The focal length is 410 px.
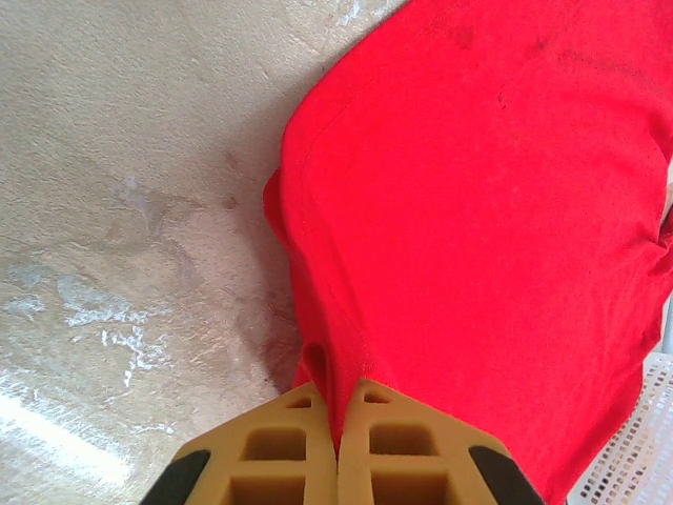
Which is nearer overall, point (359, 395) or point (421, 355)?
point (359, 395)

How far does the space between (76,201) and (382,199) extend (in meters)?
0.12

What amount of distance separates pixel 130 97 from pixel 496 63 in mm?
175

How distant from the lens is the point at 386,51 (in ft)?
0.51

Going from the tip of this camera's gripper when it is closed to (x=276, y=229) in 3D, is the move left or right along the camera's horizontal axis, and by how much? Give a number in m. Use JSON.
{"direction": "left", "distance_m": 0.020}

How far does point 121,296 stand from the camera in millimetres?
117

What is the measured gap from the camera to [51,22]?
0.09 metres

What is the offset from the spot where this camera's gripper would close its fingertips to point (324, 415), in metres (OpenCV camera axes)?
(-0.002, -0.004, -0.019)

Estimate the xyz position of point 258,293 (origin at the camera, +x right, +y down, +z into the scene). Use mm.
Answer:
(-27, 15, 147)

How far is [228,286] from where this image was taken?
0.455 ft

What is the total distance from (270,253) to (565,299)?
0.30m

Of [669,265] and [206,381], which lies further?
[669,265]

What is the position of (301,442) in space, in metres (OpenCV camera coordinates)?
(-0.005, 0.034, 0.072)

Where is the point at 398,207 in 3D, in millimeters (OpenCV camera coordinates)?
(30, -19, 188)

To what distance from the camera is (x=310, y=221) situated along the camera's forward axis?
0.517ft

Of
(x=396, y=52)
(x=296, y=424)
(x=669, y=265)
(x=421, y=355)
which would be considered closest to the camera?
(x=296, y=424)

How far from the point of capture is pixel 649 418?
625mm

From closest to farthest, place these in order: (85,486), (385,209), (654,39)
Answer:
(85,486)
(385,209)
(654,39)

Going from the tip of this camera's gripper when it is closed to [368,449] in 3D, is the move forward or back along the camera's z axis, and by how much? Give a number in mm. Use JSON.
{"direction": "back", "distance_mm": 30}

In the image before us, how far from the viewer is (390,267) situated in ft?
0.64

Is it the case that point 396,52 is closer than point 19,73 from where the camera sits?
No

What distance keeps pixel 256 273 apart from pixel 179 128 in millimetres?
54

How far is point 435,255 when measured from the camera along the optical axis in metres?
0.22

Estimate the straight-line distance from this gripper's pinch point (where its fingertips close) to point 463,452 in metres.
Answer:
0.04

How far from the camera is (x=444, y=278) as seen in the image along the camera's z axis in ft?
0.74

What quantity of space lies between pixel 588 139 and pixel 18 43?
0.32 metres
